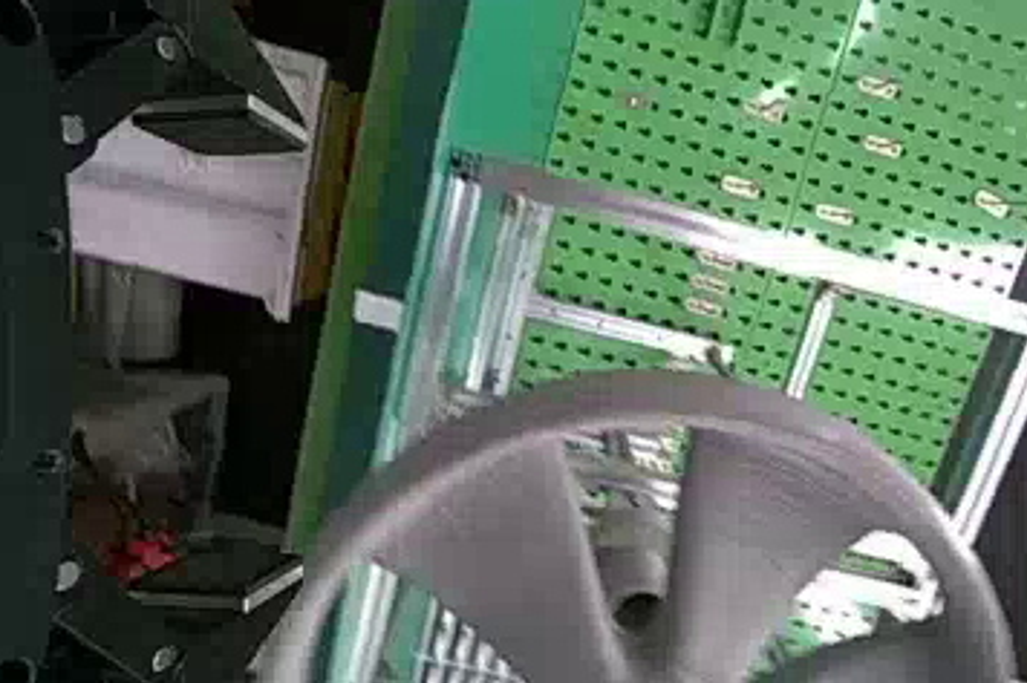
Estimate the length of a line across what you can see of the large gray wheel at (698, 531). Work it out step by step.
True span ≈ 22.2 cm
Endpoints: (324, 531), (950, 531)
Apparent span = 950 - 324 = 626 px
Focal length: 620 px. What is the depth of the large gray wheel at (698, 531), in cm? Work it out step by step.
Distance from the camera = focal length × true span / apparent span = 620 × 22.2 / 626 = 22.0 cm
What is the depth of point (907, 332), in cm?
130.1
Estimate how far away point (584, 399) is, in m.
0.212
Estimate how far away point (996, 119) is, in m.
1.214
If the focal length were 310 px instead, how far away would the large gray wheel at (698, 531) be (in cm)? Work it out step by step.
Distance from the camera = focal length × true span / apparent span = 310 × 22.2 / 626 = 11.0 cm
